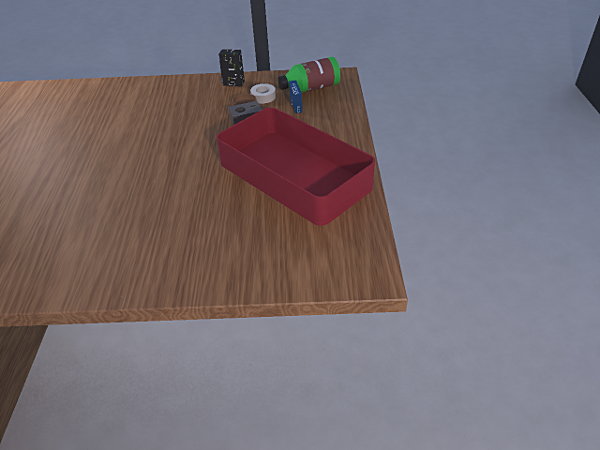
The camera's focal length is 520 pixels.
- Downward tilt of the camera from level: 43 degrees
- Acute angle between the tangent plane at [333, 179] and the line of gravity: 90 degrees
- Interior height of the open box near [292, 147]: 5.7 cm
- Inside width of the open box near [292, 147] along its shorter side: 14.2 cm
